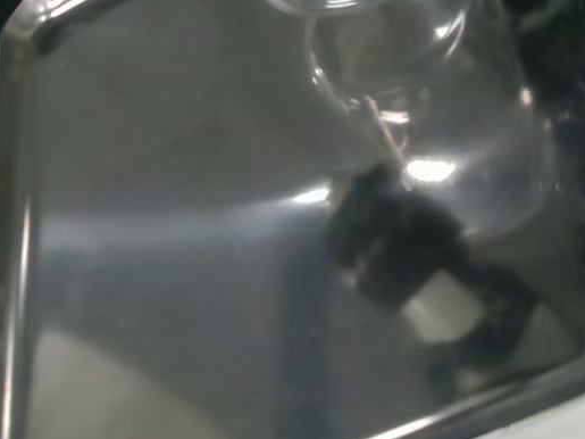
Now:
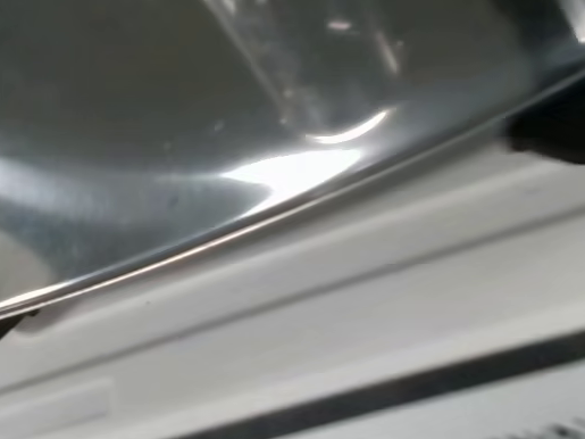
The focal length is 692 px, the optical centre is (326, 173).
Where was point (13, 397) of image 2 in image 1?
out of view
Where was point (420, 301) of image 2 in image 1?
out of view
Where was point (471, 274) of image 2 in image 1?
out of view
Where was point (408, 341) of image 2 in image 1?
out of view
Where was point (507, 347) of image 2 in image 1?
out of view
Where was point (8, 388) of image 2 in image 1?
out of view
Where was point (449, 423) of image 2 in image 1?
out of view
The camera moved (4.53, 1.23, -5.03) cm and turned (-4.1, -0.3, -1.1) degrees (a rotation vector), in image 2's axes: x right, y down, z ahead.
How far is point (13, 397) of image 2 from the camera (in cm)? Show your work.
Match in image 1: out of view, so can't triangulate
Estimated depth ≈ 18.4 cm
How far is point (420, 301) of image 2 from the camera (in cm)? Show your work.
Match in image 1: out of view, so can't triangulate
Estimated depth ≈ 15.2 cm
